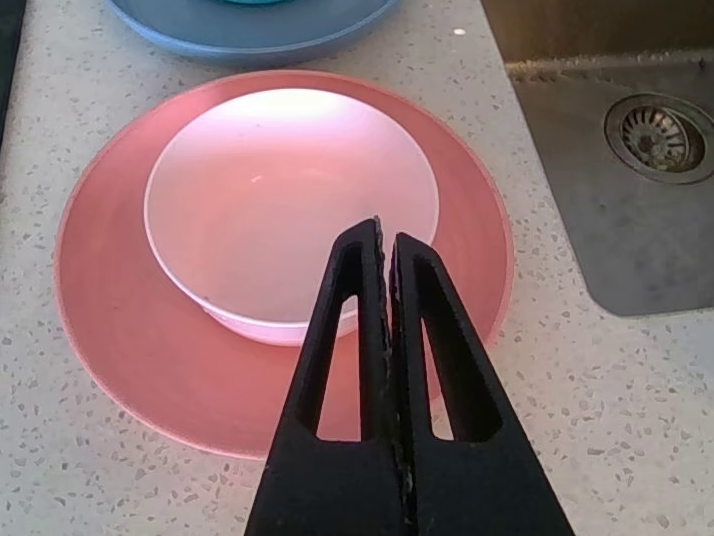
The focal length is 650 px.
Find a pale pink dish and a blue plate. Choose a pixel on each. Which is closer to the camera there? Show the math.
Pale pink dish: pixel (294, 163), depth ≈ 28.4 cm
Blue plate: pixel (240, 35), depth ≈ 34.9 cm
Compare the depths: 28.4 < 34.9
Answer: pale pink dish
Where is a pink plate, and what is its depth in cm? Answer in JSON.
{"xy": [200, 380], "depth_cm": 24.5}
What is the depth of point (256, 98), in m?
0.265
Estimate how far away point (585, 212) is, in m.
0.558
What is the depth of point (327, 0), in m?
0.366
